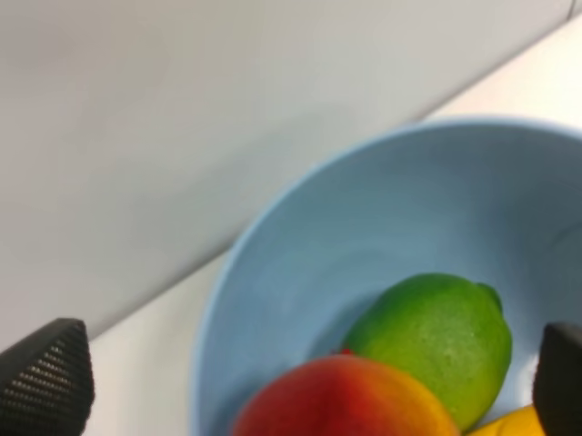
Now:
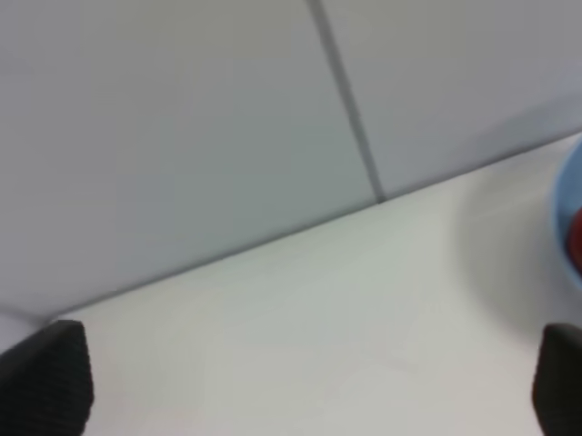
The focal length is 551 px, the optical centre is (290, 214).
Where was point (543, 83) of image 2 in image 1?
[146, 118]
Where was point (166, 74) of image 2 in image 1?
out of view
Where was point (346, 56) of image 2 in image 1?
out of view
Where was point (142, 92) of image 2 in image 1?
out of view
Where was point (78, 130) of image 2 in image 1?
out of view
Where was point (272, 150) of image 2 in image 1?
out of view
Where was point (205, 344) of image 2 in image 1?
out of view
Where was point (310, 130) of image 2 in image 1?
out of view
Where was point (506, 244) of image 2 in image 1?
[177, 415]
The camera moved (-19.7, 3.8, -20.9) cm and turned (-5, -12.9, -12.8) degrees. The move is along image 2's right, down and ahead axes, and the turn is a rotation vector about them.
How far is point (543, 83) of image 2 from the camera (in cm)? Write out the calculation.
In image 1: (146, 118)
Lens distortion: small
With the camera's turn undone = (146, 118) rotated by (5, 12.9, 12.8) degrees = (300, 55)
Shift in x = 300 - 543 = -243 px
Pixels from centre = 300 - 290 = 10 px
Depth = (focal length * move right - pixels from centre * move ahead) / shift = (551 * (-19.7) - 10 * (-20.9)) / (-243) = (-10854.7 - (-209)) / (-243) = -10645.7 / (-243) = 43.8 cm
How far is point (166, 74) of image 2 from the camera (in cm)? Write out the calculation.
In image 1: out of view, so can't triangulate
Depth by eye ~ 36.6 cm
